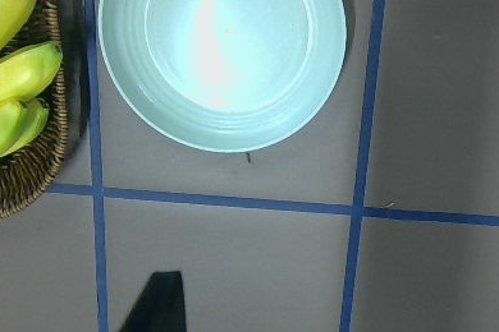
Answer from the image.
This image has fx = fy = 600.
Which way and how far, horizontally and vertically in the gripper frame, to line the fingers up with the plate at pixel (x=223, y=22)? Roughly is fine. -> Left by 98 mm and up by 60 mm
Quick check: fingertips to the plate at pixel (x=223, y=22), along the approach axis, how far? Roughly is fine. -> 346 mm
